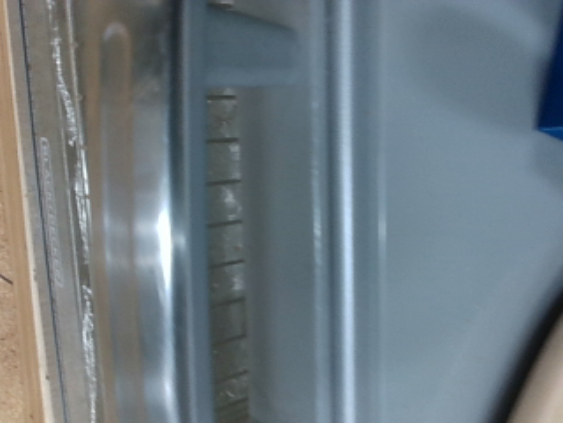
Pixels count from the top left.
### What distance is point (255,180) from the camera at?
Point (255,180) lies at roughly 13.2 cm from the camera.

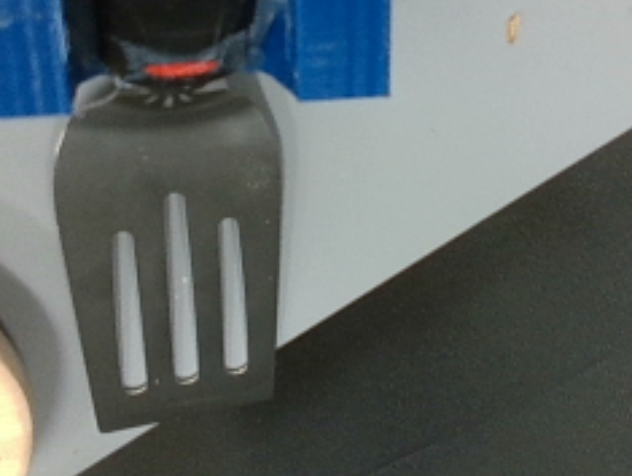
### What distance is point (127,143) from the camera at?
Point (127,143) lies at roughly 15.1 cm from the camera.

